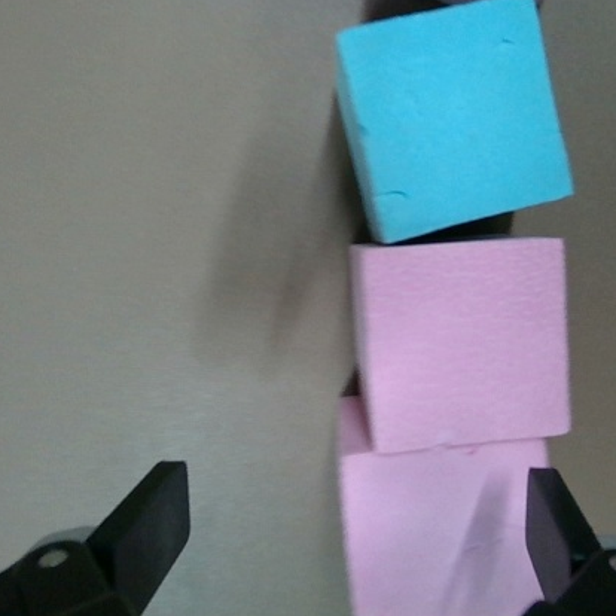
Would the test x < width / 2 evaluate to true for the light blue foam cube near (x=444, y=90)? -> no
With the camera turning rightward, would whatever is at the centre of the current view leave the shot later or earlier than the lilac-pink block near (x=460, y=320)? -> earlier
